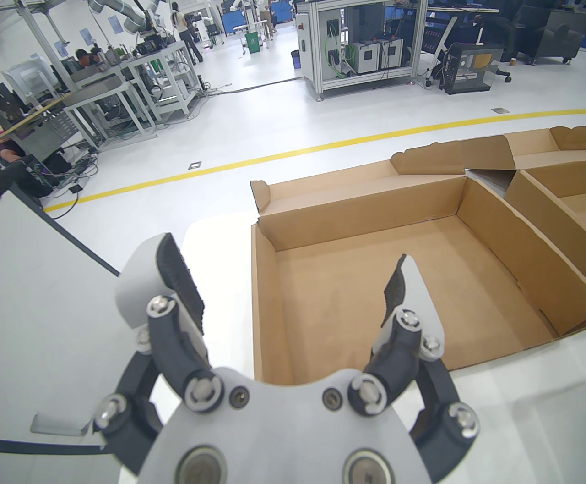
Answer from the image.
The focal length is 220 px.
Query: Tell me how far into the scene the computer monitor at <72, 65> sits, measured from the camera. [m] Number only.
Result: 3.035
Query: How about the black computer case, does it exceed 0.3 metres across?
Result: Yes
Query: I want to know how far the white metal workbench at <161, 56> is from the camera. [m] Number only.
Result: 2.711
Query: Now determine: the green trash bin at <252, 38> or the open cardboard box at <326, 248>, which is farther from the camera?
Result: green trash bin
